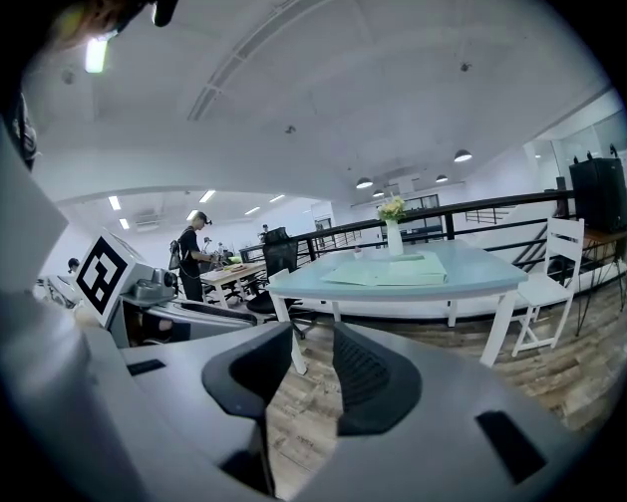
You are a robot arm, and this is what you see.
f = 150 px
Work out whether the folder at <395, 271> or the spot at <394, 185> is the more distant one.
the spot at <394, 185>
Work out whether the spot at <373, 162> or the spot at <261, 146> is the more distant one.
the spot at <373, 162>
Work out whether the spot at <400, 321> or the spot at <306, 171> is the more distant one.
the spot at <306, 171>
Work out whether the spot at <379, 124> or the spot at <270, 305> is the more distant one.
the spot at <379, 124>
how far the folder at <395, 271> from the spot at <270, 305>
116 cm
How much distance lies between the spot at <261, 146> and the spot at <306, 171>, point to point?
146 cm
